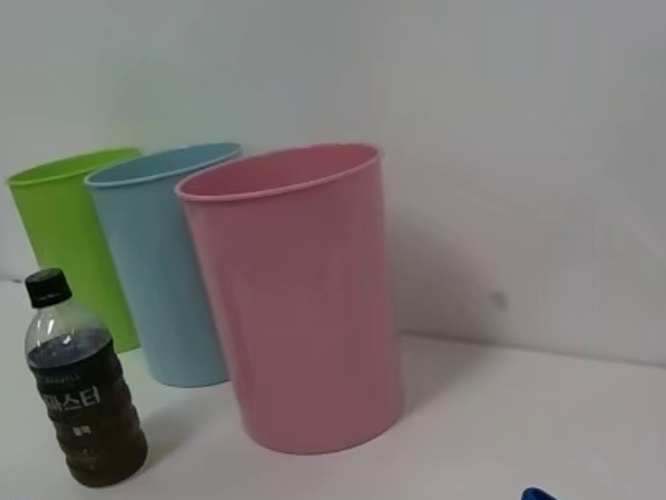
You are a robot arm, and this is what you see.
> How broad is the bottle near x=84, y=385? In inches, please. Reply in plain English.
To fit around the bottle near x=84, y=385, the fingers should spread 2.6 in.
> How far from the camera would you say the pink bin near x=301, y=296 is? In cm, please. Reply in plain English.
The z-distance from the camera to the pink bin near x=301, y=296 is 47.7 cm.
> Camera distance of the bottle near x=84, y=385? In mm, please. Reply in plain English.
From the viewpoint of this photo, the bottle near x=84, y=385 is 503 mm away.
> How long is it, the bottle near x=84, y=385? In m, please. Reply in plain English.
Lengthwise, the bottle near x=84, y=385 comes in at around 0.186 m.
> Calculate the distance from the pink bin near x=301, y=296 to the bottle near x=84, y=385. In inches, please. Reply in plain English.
The direct distance between the pink bin near x=301, y=296 and the bottle near x=84, y=385 works out to 7.2 in.
